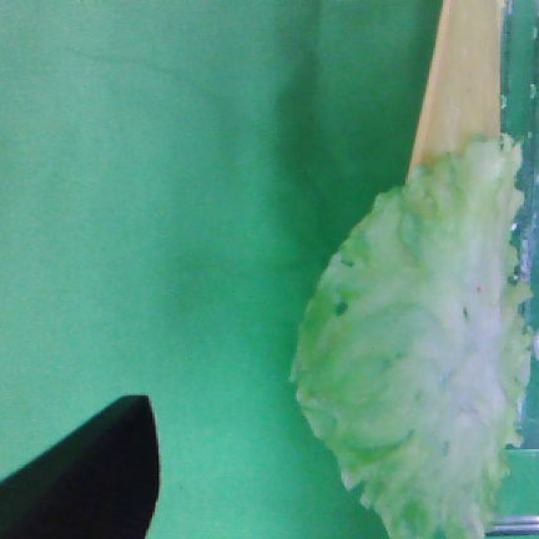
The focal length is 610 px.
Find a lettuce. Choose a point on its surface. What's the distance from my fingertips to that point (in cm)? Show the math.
Where the fingertips would meet: at (348, 433), depth ≈ 12.1 cm
Lettuce: at (411, 371), depth ≈ 16.6 cm
Ahead = object depth - fingertip depth = 16.6 - 12.1 = 4.5 cm
Right of the fingertips ≈ 1.7 cm
Down from the fingertips ≈ -0.5 cm
Straight-line distance = √(ahead² + right² + down²) = √(4.5² + 1.7² + (-0.5)²) = 4.8 cm
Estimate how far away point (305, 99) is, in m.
0.22
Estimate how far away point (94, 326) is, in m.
0.22
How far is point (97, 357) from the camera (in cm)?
22.0
